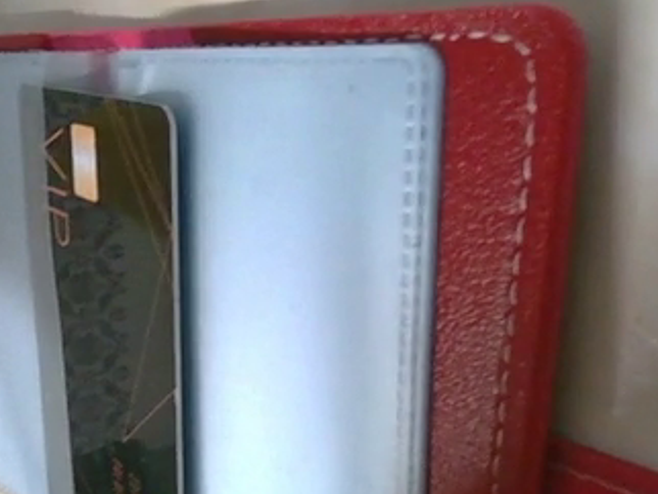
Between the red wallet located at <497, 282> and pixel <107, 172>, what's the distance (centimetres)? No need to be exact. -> 6 cm
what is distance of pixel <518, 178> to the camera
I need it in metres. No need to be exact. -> 0.08 m
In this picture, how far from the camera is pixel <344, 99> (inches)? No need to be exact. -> 3 in
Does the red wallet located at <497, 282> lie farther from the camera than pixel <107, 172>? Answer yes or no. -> No
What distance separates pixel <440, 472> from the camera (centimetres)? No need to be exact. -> 9 cm
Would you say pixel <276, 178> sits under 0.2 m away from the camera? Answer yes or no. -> Yes
